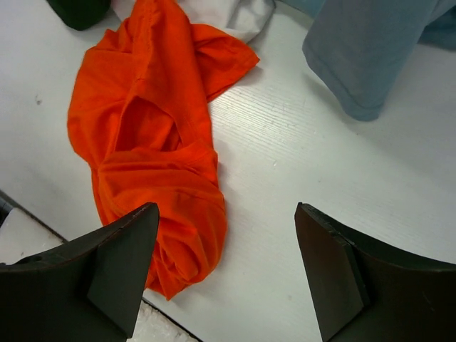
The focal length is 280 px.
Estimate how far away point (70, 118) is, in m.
0.334
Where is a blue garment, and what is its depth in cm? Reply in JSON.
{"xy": [360, 42], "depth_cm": 22.3}
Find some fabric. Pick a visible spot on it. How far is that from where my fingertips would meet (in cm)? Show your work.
Where the fingertips would meet: pixel (225, 209), depth ≈ 14.9 cm
Fabric: pixel (146, 83), depth ≈ 30.8 cm
Forward = object depth - fingertip depth = 30.8 - 14.9 = 15.9 cm
Right of the fingertips ≈ -8.7 cm
Down from the fingertips ≈ -11.6 cm
Total distance = √(forward² + right² + down²) = √(15.9² + (-8.7)² + (-11.6)²) = 21.5 cm
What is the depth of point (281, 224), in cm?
31.8
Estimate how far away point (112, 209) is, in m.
0.286
